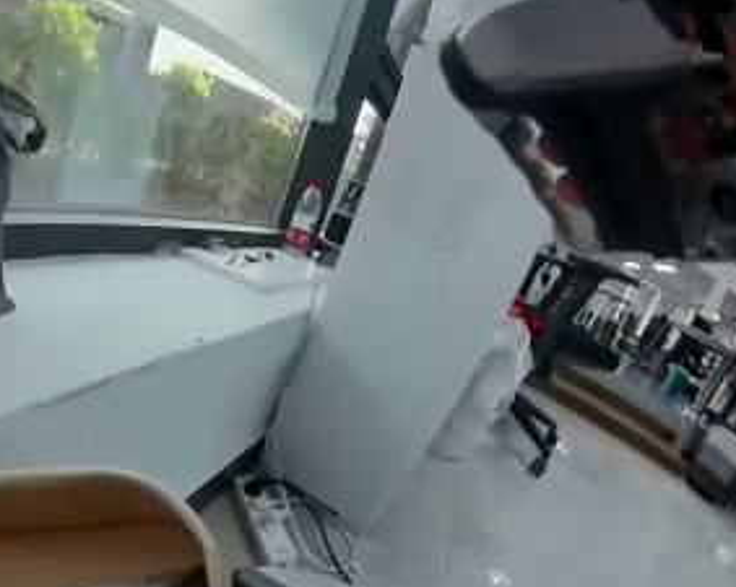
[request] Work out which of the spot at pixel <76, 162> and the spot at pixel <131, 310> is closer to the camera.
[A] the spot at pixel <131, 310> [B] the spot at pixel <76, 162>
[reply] A
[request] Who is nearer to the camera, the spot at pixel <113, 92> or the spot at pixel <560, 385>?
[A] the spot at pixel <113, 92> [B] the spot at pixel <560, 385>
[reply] A
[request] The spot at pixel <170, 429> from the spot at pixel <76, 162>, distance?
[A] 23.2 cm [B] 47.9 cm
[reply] B
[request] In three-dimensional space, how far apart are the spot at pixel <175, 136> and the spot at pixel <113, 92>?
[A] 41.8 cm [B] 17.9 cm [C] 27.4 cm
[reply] B
